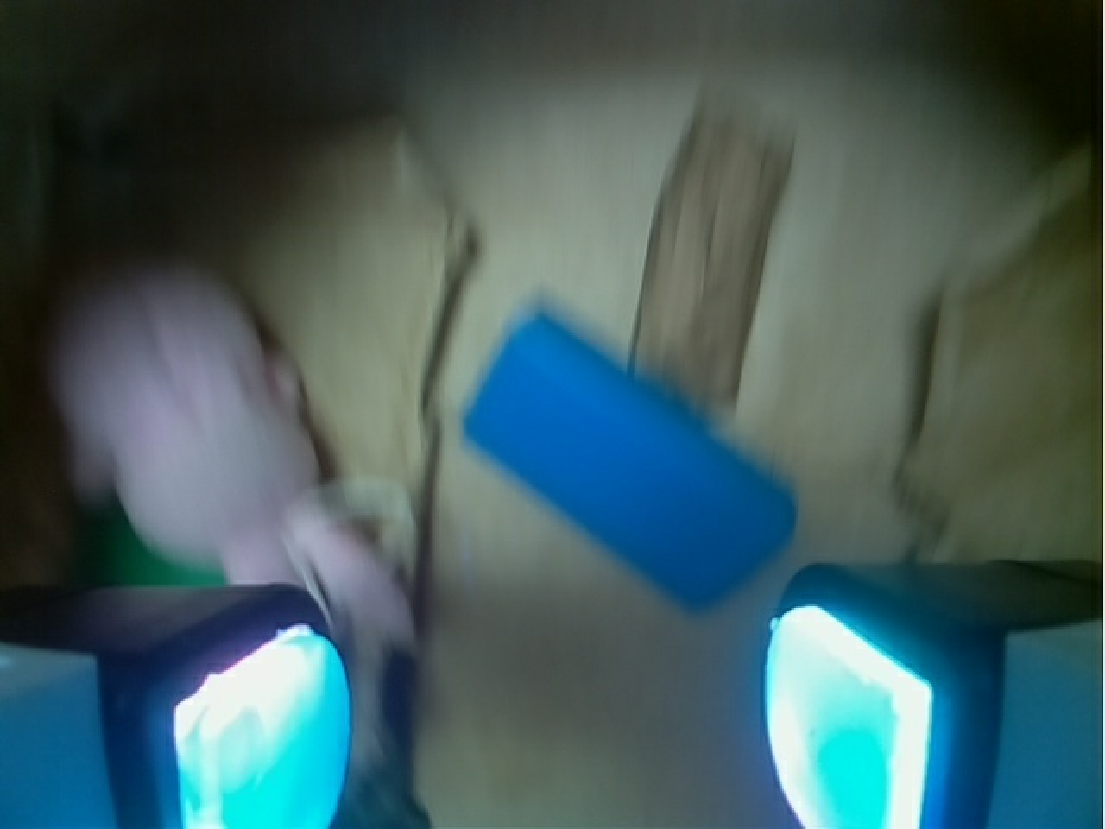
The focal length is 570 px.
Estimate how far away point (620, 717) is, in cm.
12.3
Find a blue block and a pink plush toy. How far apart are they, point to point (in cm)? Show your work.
Blue block: at (599, 439), depth ≈ 10.3 cm
Pink plush toy: at (182, 415), depth ≈ 10.6 cm
Gap in the image plane ≈ 7.9 cm
Depth gap = 10.6 - 10.3 = 0.3 cm
Straight-line distance = sqrt(gap in the image plane^2 + depth gap^2) = sqrt(7.9^2 + 0.3^2) = 7.9 cm
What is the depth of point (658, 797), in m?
0.122
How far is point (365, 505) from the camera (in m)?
0.118
